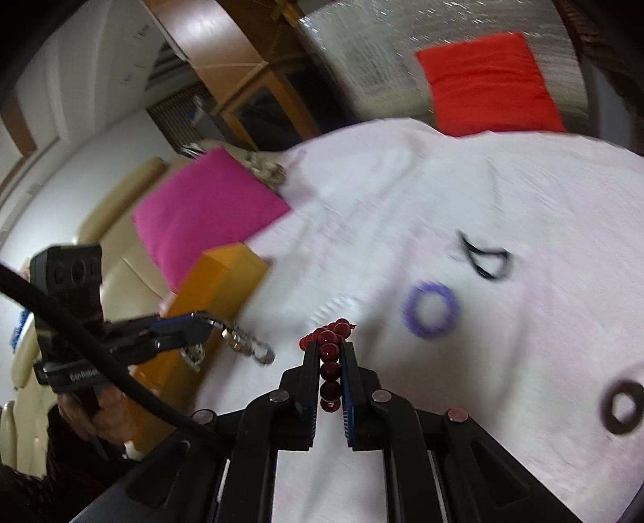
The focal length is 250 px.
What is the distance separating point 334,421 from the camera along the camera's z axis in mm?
178

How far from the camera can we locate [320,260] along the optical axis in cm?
34.4

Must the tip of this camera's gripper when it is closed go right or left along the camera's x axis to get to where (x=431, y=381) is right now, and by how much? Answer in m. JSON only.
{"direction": "right", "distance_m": 0.077}

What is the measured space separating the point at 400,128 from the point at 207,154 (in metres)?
0.564

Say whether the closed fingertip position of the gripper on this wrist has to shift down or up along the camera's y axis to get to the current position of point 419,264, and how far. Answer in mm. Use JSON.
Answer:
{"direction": "up", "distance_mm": 57}

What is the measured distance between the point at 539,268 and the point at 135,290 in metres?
0.875

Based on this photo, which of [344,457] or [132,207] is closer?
[344,457]

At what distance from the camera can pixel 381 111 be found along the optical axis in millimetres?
819

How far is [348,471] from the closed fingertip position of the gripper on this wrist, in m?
0.102

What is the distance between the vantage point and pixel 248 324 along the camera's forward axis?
319mm

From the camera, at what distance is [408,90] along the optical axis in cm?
68.3

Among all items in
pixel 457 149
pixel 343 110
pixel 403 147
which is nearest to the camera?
pixel 457 149

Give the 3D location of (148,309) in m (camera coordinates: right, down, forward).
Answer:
(-0.523, 0.076, 0.586)

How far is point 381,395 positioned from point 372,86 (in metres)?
1.069

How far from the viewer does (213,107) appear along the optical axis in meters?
3.225

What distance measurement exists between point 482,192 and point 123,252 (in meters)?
0.944

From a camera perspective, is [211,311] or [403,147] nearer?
[211,311]

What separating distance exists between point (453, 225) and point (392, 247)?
7.9cm

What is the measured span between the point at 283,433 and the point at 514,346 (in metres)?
0.170

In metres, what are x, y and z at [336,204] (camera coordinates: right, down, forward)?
(0.019, -0.152, 0.459)

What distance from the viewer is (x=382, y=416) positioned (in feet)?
0.214

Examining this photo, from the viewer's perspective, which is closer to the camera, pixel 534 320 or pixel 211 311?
pixel 534 320

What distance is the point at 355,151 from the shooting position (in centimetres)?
53.3

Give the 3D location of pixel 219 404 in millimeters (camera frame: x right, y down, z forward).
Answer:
(-126, 143, 248)

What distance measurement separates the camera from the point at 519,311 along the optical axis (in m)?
0.152

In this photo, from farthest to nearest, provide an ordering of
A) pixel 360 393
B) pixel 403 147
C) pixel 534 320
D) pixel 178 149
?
pixel 178 149, pixel 403 147, pixel 534 320, pixel 360 393

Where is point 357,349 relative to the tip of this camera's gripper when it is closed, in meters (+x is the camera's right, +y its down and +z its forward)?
(0.027, 0.023, 0.090)
